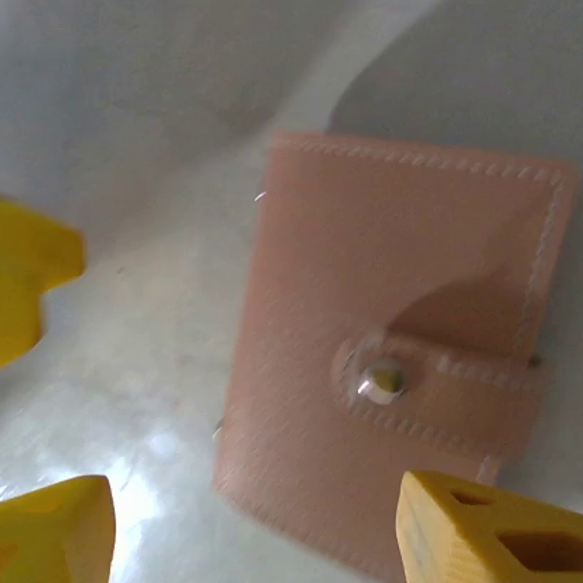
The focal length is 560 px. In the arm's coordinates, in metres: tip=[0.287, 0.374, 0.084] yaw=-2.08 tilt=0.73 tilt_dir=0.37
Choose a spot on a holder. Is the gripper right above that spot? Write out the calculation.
Holder: pixel (408, 351)
Where the gripper would land: (371, 436)
Error right in the image ≈ 0.011 m
Error up in the image ≈ 0.022 m
Image right, in the arm's axes = (cos(yaw), sin(yaw)) = (cos(-2.08), sin(-2.08)) = (-0.487, -0.873)
Image up, in the arm's axes = (-sin(yaw), cos(yaw)) = (0.873, -0.487)
Move = error right * image right + error up * image up = 0.011 * (-0.487, -0.873) + 0.022 * (0.873, -0.487) = (0.014, -0.020) m
New position = tip + move = (0.287, 0.374) + (0.014, -0.020) = (0.301, 0.354) m
Distance to move = sqrt(0.014^2 + (-0.020)^2) = 0.024 m
Lined up (within 0.02 m)? 0.024 >= 0.02, so no
